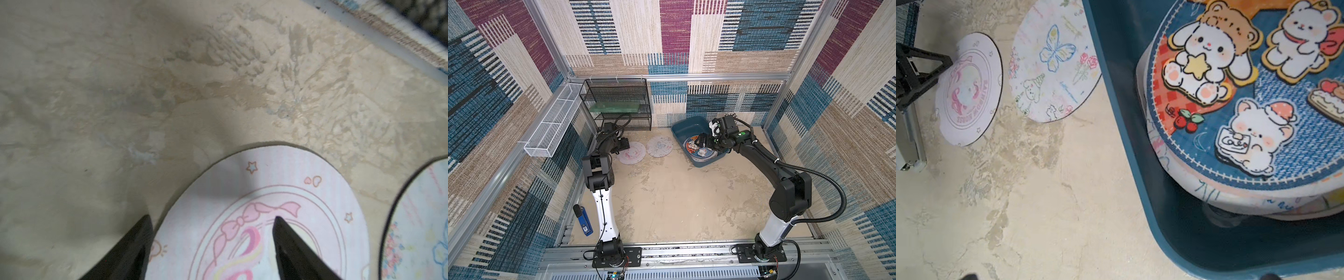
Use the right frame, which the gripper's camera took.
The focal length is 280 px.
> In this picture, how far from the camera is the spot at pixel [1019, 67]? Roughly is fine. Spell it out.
forty-two centimetres
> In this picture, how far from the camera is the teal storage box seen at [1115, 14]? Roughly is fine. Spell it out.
thirty-one centimetres
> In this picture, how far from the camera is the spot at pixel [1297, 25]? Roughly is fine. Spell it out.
twenty-one centimetres
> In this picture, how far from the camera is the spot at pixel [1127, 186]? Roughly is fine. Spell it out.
thirty-two centimetres
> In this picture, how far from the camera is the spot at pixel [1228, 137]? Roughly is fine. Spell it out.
twenty-three centimetres
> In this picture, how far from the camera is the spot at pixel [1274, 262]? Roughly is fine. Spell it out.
nineteen centimetres
